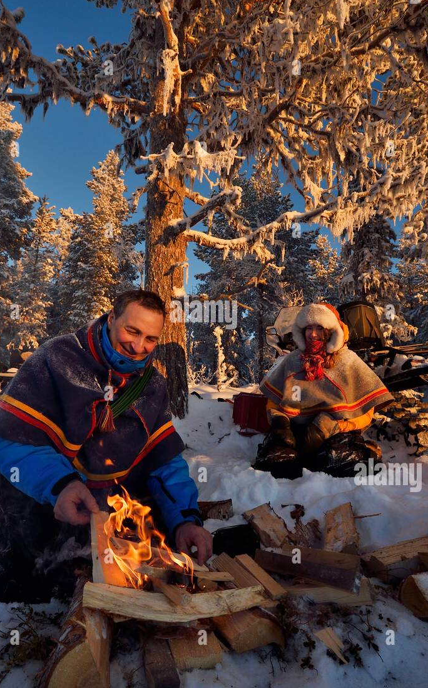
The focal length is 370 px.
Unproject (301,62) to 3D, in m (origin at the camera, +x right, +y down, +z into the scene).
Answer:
(1.72, -5.57, 7.39)

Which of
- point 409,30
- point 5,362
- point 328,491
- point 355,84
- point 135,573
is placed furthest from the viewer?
point 5,362

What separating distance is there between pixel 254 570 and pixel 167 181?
7068mm

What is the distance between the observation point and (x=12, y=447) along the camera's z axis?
2484mm

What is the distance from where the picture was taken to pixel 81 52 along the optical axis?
822 centimetres

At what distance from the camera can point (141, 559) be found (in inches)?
86.9

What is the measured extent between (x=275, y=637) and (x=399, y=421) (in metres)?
4.40

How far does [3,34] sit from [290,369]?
8327mm

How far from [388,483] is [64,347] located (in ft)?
11.8

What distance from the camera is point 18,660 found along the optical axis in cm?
177

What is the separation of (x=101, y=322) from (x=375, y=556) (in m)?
2.67

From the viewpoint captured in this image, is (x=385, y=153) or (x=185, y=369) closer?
(x=185, y=369)

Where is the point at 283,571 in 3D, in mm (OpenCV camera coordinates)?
(497, 1630, 2703)

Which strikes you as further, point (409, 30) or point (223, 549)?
point (409, 30)

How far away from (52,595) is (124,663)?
2.50 feet

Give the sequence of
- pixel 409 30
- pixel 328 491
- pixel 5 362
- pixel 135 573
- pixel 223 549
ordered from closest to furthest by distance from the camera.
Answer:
pixel 135 573
pixel 223 549
pixel 328 491
pixel 409 30
pixel 5 362

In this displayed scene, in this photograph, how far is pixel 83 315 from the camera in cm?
2162

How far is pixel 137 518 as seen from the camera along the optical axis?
269 cm

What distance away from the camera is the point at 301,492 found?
13.0ft

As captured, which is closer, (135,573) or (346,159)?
(135,573)

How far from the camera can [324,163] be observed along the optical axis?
9.05 m

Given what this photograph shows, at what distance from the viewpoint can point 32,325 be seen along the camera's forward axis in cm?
2459

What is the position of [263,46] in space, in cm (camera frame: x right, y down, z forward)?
(93, -559, 700)
